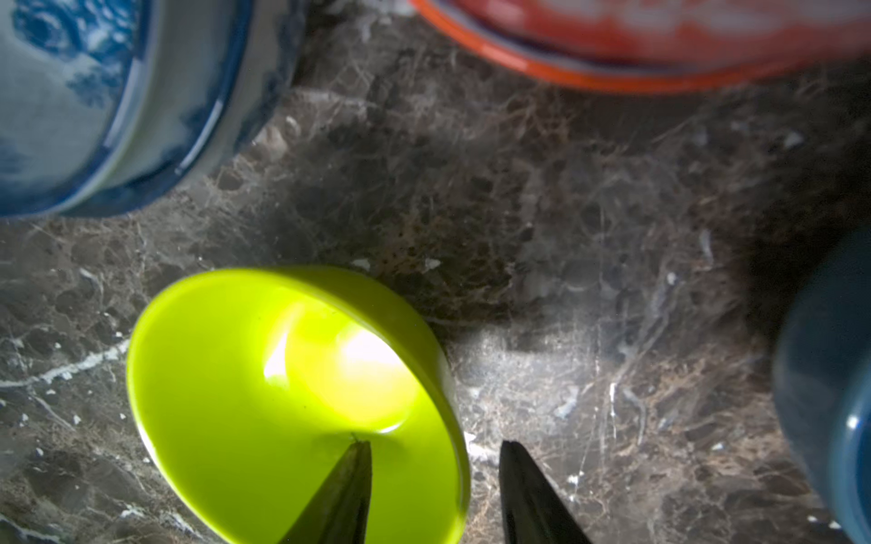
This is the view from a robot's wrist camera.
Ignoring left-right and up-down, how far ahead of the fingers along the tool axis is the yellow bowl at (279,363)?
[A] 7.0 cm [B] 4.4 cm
[B]
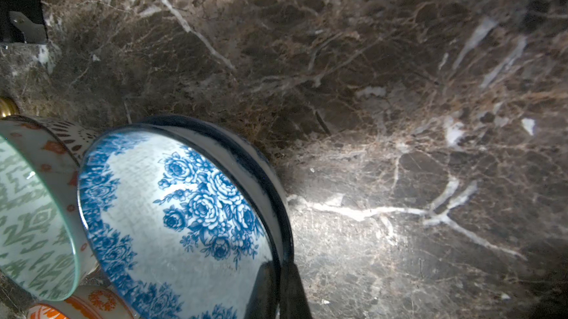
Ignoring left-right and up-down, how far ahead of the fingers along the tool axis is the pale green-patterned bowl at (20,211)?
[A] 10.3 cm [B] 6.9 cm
[B]
